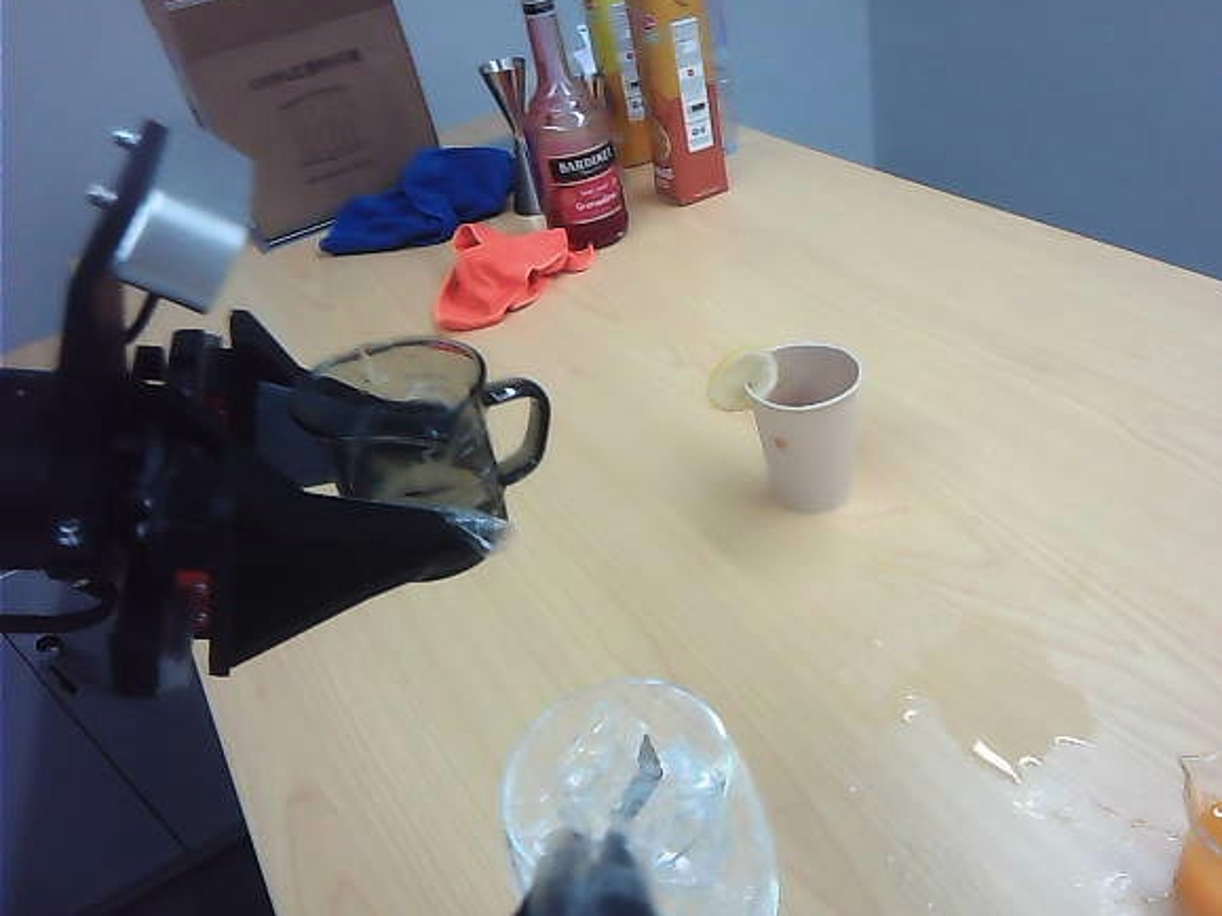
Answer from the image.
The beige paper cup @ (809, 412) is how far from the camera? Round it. 57cm
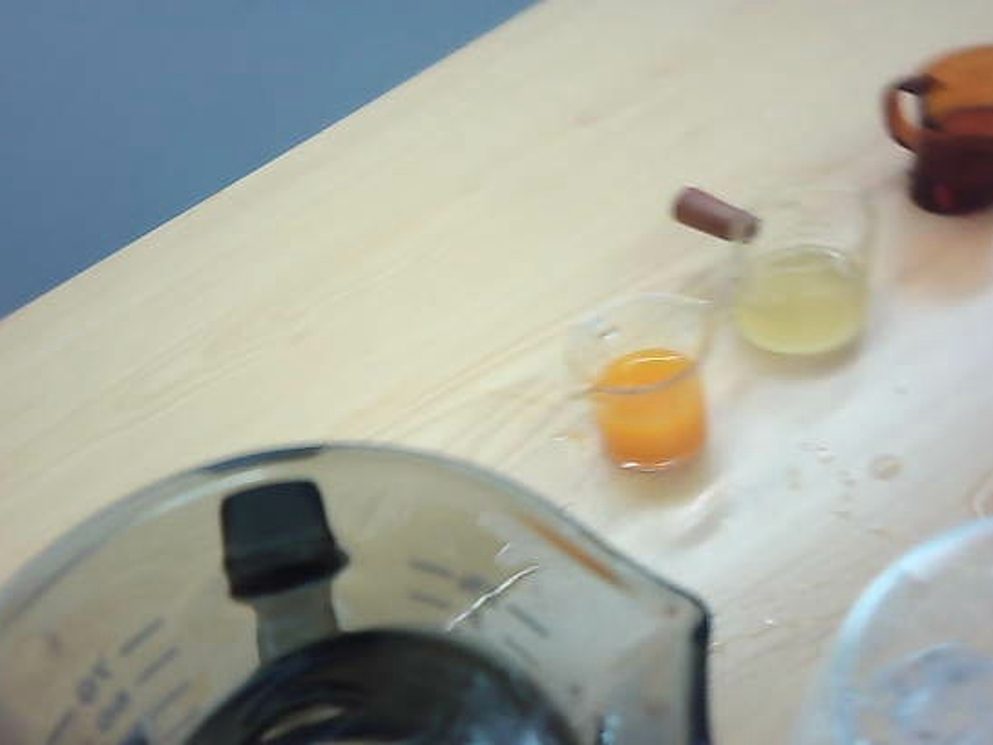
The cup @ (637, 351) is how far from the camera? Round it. 38cm
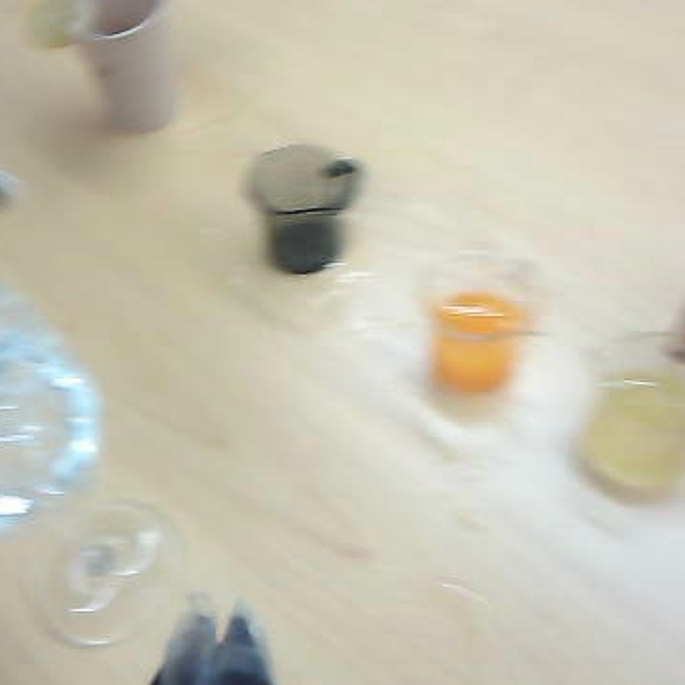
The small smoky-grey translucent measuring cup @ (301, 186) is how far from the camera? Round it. 53cm
